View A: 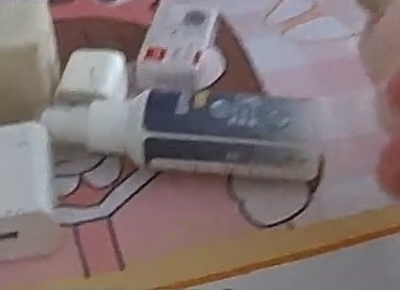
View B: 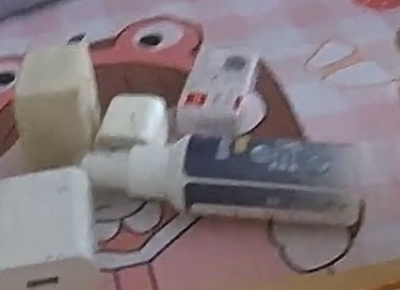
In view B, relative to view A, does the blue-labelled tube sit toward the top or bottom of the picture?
bottom
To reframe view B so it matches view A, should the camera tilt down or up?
down
